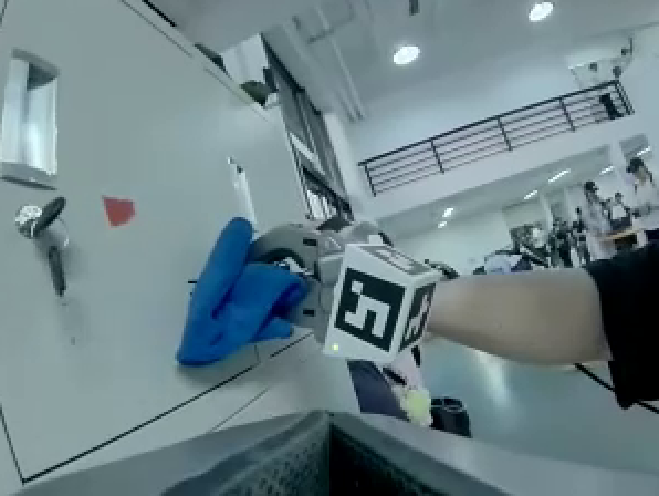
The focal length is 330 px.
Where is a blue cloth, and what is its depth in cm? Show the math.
Position in the image: (239, 306)
Edges: (198, 285), (288, 324)
Apparent size = sqrt((288 - 198)**2 + (324 - 285)**2) = 98 px
Actual size ~ 8.6 cm
Depth = focal length * actual size / apparent size = 330 * 8.6 / 98 = 29.0 cm
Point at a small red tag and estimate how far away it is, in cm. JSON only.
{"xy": [120, 211], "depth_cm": 23.8}
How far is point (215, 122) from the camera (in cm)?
43.0
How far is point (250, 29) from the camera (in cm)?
127.5
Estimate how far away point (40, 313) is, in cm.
15.6
